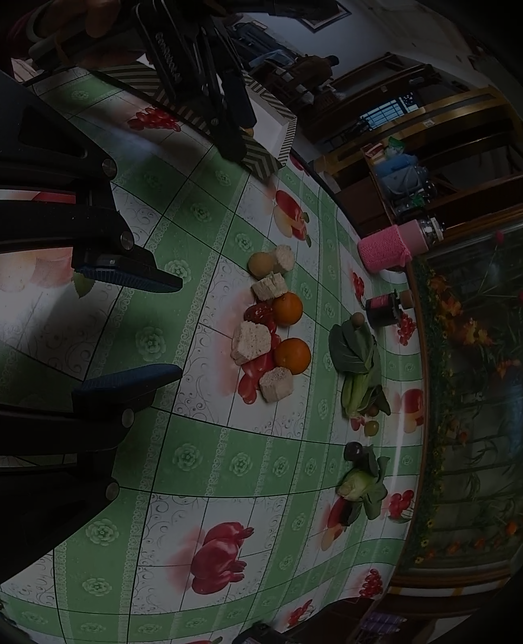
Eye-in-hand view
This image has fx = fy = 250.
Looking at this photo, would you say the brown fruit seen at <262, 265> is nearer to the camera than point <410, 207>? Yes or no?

Yes

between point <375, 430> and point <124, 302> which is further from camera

point <375, 430>

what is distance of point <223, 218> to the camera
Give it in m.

0.223

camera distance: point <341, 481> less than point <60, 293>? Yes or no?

No

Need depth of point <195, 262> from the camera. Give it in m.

0.192

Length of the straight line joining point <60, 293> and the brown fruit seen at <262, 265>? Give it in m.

0.164

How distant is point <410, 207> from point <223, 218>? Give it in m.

1.575

